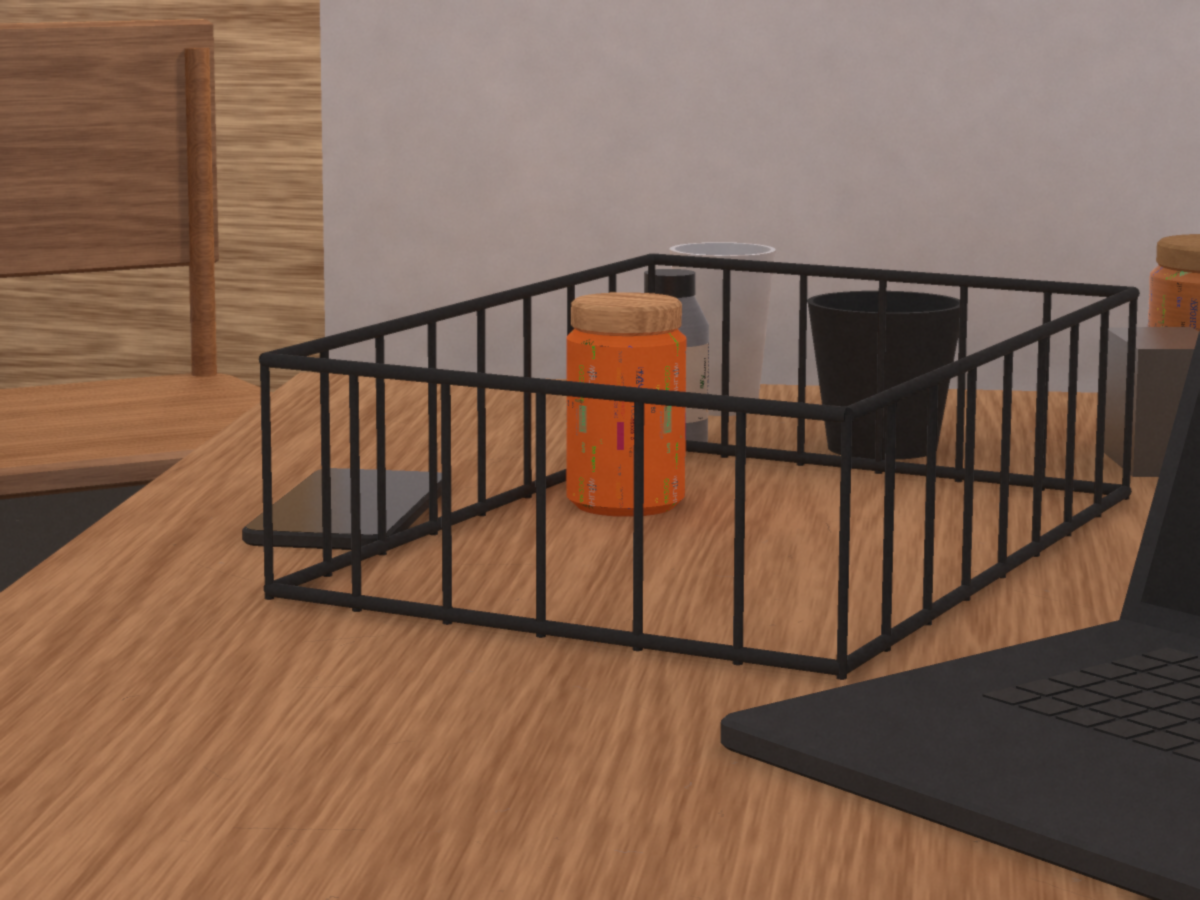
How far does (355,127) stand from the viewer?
2011 millimetres

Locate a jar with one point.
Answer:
(604,429)

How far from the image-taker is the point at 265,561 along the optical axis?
1.312 metres

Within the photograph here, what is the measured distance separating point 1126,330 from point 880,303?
0.528 ft

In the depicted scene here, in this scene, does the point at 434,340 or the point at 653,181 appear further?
the point at 653,181

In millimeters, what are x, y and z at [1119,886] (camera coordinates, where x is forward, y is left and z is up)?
(942, -171, -144)

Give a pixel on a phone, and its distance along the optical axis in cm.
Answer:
(306, 509), 146.5 cm

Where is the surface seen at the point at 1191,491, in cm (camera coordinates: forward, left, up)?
(122.7, -25.4, -1.8)

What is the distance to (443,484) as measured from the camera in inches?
49.61

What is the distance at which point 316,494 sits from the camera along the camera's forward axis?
4.922 ft

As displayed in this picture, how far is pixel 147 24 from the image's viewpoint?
307.7 cm

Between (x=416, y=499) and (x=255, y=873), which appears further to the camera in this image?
(x=416, y=499)

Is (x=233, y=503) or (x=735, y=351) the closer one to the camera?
(x=233, y=503)

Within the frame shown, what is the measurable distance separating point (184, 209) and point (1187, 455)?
2044 millimetres

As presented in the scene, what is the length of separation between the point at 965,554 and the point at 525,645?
0.710ft

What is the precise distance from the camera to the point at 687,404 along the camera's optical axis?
1.197 m

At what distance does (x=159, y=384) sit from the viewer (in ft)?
10.219

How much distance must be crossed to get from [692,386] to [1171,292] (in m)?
0.284

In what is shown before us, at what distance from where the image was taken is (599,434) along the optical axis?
147.6 centimetres
